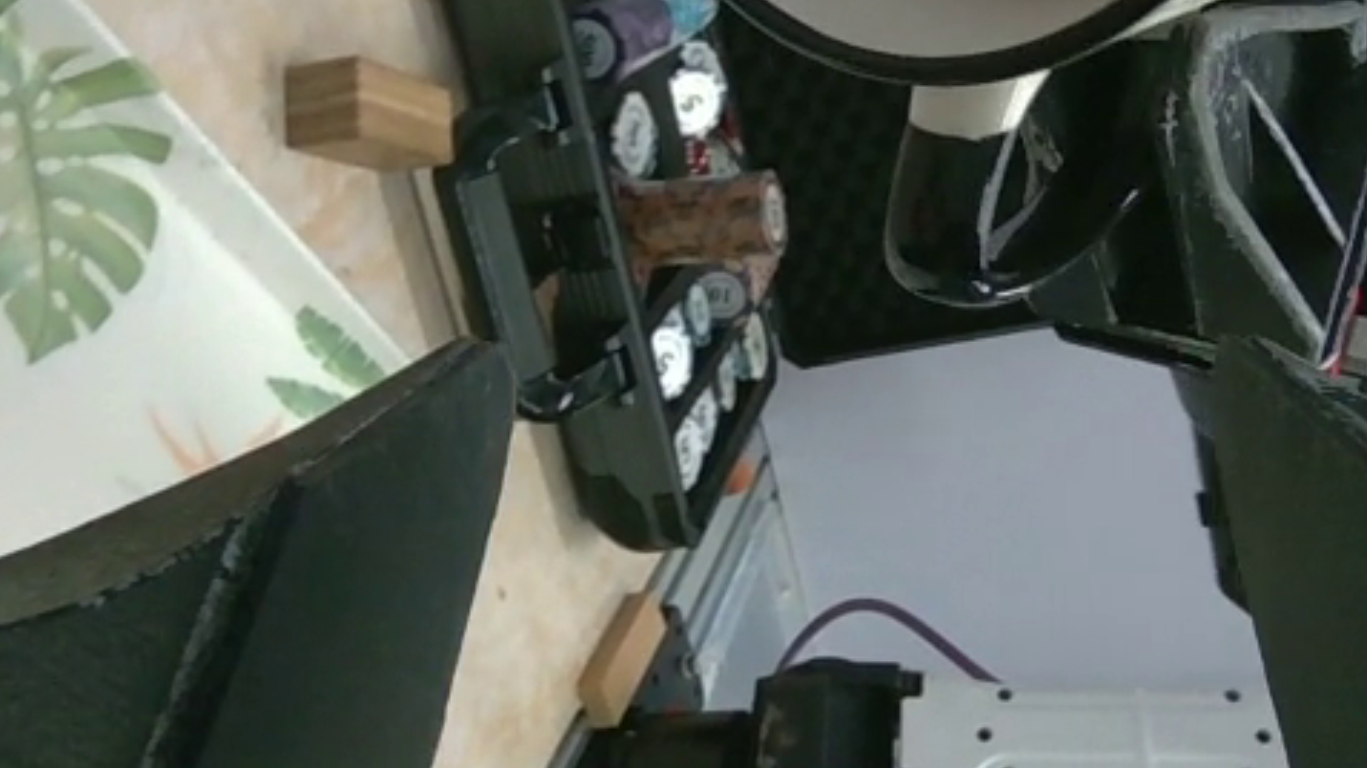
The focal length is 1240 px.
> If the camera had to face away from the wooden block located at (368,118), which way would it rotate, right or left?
right
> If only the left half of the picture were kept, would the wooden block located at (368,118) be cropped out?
no
